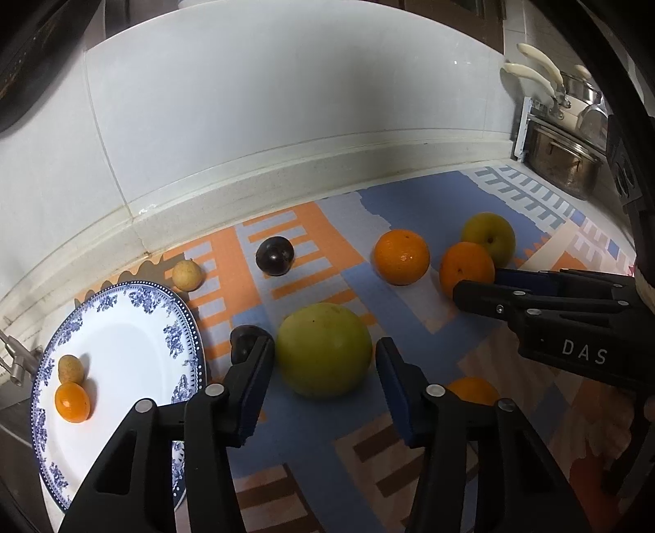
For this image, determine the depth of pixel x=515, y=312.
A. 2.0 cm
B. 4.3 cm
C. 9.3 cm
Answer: C
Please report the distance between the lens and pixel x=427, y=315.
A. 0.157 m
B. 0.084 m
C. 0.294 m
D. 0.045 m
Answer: A
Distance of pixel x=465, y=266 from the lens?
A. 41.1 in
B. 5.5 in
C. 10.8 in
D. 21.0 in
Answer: B
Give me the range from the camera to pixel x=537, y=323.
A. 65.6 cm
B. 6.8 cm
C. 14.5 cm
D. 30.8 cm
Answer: B
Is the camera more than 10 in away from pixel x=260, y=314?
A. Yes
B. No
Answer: B
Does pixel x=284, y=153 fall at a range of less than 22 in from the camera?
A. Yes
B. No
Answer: A
